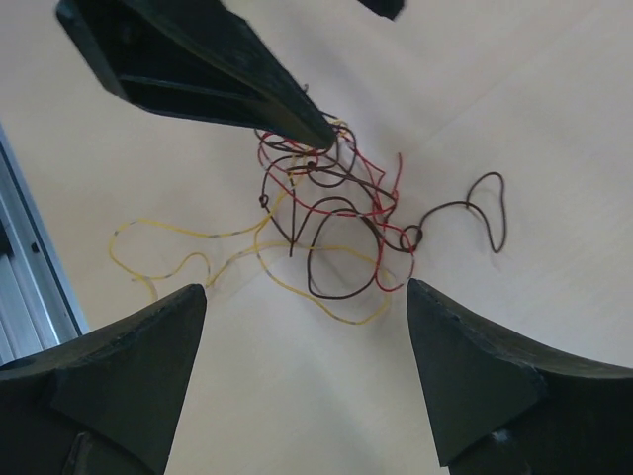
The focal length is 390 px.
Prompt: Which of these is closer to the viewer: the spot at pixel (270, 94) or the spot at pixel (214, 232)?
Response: the spot at pixel (270, 94)

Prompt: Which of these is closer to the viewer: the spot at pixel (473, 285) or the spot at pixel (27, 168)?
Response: the spot at pixel (473, 285)

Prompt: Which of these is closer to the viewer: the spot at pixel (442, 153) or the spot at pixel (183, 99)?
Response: the spot at pixel (183, 99)

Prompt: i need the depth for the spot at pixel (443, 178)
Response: 25cm

